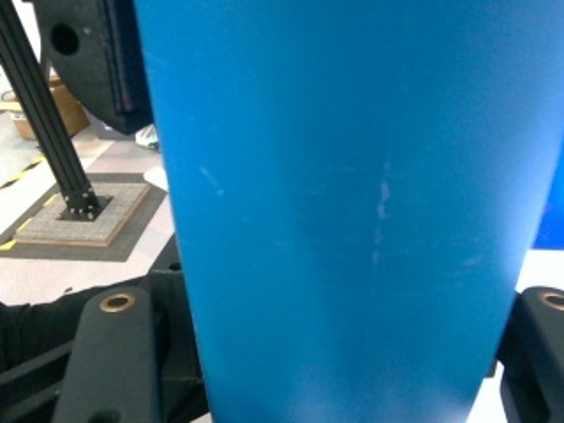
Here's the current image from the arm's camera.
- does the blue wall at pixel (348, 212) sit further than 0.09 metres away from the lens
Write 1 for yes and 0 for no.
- 0
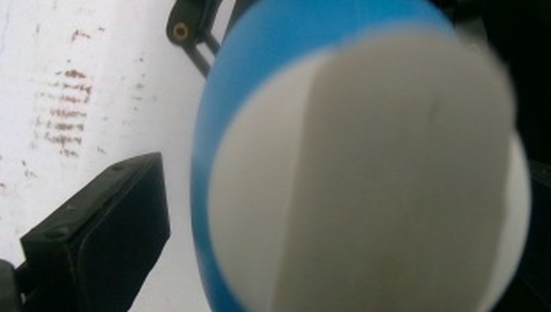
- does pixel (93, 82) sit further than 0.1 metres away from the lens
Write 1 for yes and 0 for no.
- 1
